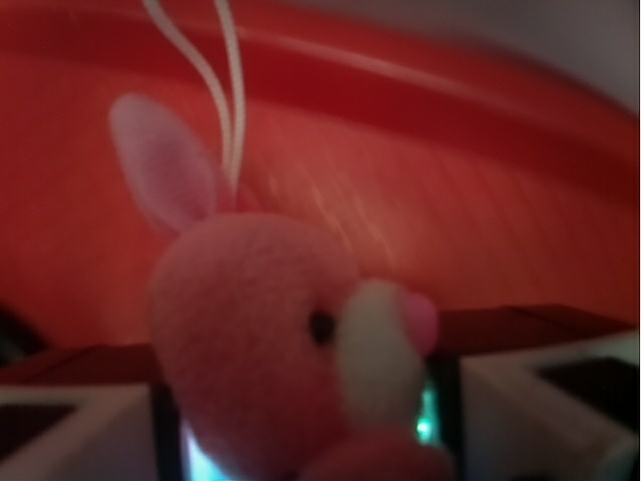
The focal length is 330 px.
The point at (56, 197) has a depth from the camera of 3.5 inches.
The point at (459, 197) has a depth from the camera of 3.7 inches.
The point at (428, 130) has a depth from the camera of 3.5 inches.
